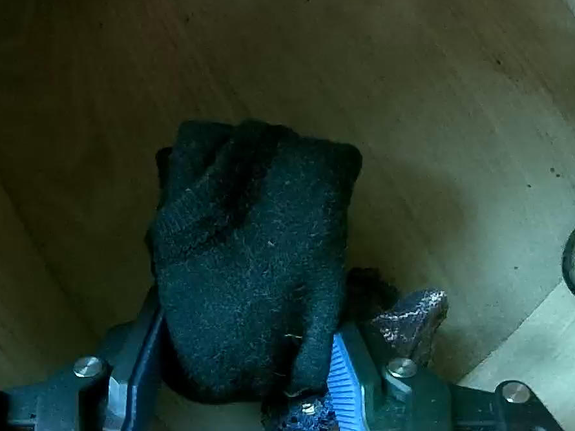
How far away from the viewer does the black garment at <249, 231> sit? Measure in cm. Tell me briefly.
In camera coordinates, the black garment at <249, 231> has a depth of 9.9 centimetres.
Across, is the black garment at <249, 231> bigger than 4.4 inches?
No.
